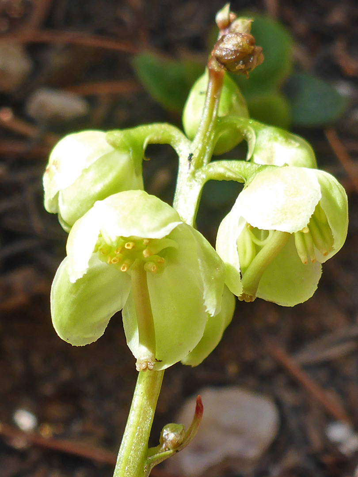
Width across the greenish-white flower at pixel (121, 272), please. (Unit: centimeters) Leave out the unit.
1.1
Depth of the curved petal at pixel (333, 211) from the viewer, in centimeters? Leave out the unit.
5.7
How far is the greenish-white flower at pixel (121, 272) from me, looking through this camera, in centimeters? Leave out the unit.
6.1
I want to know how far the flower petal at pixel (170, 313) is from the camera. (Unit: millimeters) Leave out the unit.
59
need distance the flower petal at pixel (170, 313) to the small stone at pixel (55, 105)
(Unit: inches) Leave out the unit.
2.3
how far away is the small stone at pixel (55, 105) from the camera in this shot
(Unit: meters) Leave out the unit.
0.112
